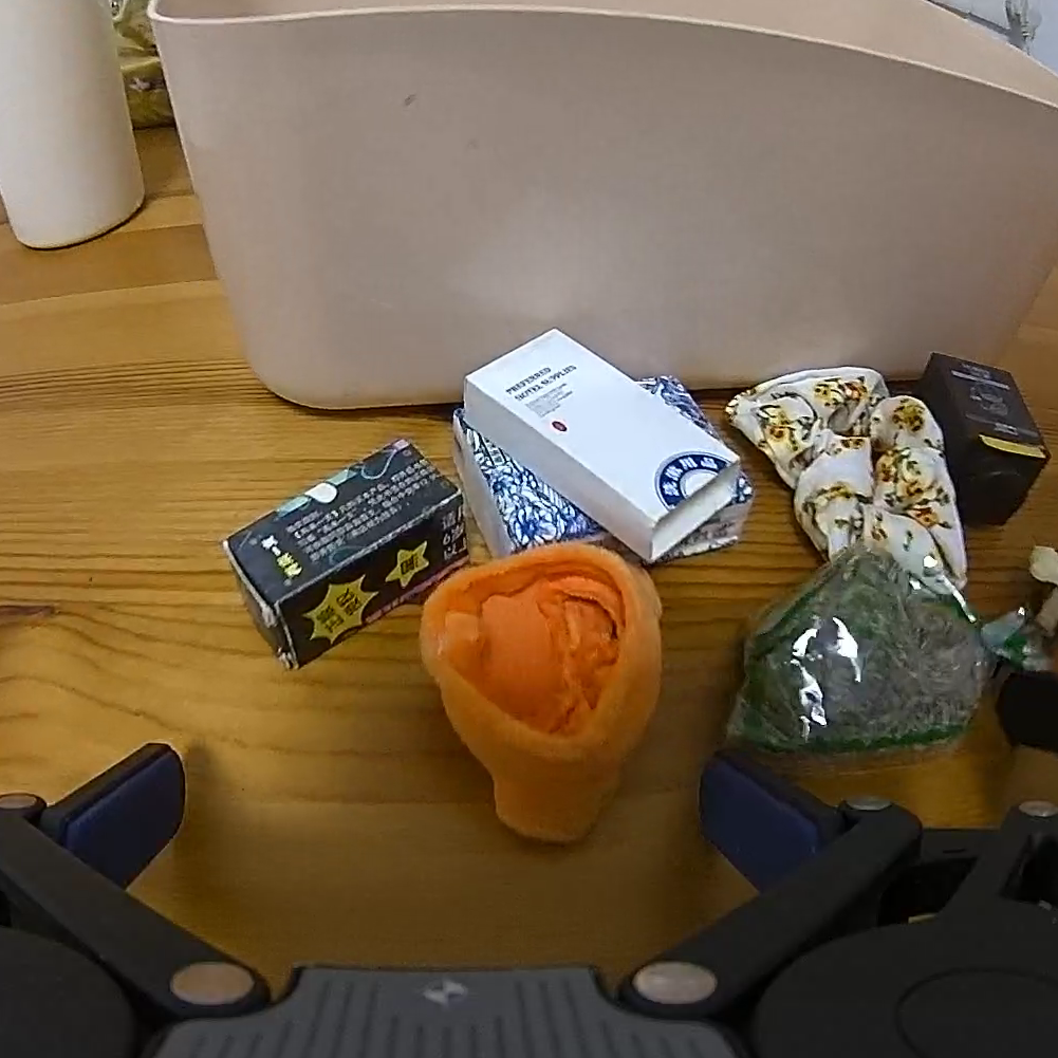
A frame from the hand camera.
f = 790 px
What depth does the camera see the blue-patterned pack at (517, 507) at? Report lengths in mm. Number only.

173

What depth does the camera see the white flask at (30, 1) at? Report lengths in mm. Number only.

208

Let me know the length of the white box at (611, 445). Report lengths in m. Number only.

0.061

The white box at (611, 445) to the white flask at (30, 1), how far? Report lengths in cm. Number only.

26.9

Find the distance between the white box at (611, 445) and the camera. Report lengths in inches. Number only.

6.5

